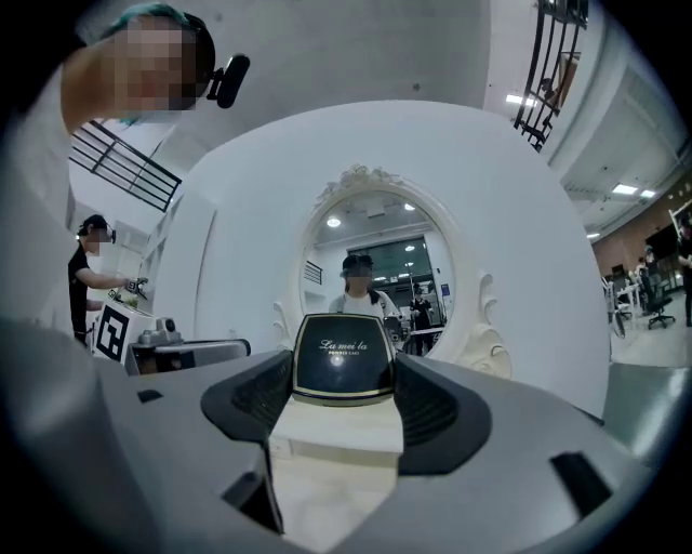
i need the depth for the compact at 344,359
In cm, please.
approximately 8.9 centimetres
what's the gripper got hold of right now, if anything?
it's holding a dark, glossy case with gold trim and light lettering on it between its jaws.
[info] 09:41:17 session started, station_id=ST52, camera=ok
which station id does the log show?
ST52
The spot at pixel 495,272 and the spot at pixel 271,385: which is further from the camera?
the spot at pixel 495,272
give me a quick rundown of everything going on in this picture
a gripper is in front of an ornate white oval mirror, with a dark glossy case between its jaws. someone wearing a head-mounted device leans in at the upper left, and another person in dark clothes is working with their hands further back on the left. the room is bright and white, with railings overhead and an office-like area with chairs on the right.
